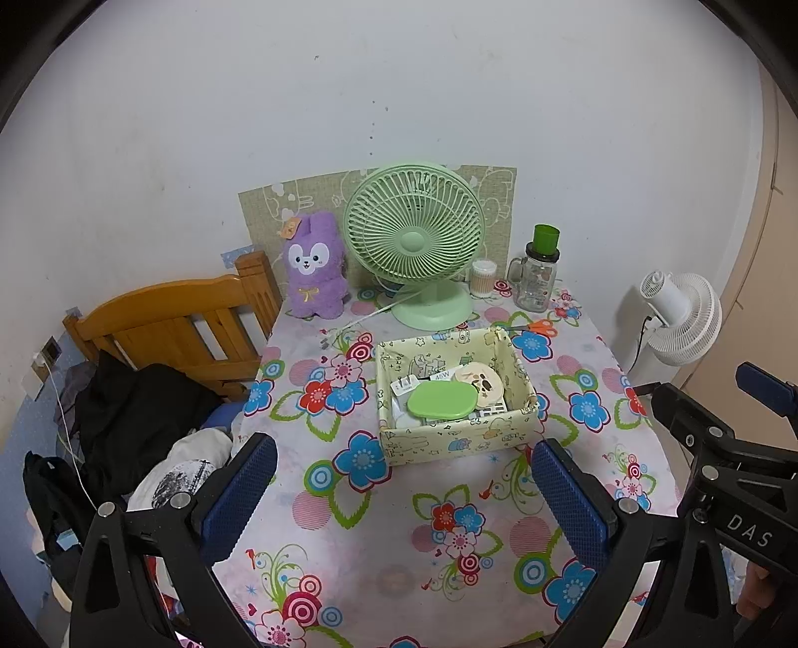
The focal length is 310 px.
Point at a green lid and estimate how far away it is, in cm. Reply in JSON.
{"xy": [436, 399], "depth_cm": 39.5}
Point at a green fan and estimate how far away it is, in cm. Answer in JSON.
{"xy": [414, 224], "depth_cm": 40.5}
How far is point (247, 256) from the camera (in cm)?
60.1
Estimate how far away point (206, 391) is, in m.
0.86
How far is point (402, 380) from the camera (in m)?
0.45
